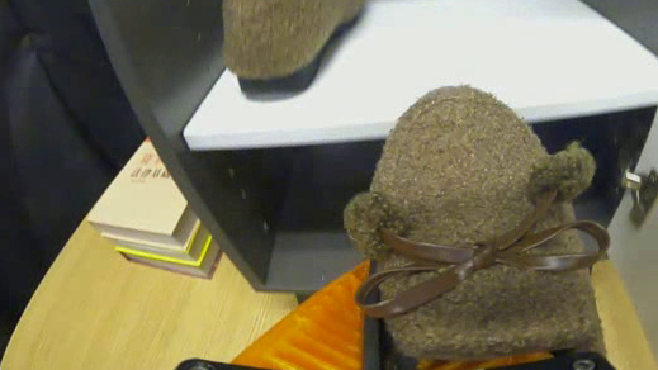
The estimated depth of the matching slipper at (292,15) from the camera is 0.26 m.
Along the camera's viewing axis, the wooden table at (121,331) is 0.50 m out.
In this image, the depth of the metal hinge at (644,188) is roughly 0.27 m.
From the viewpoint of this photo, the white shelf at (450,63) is 0.29 m away.
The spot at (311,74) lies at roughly 0.30 m from the camera.
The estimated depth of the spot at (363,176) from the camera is 0.49 m.
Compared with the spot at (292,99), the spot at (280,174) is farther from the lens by 0.19 m.
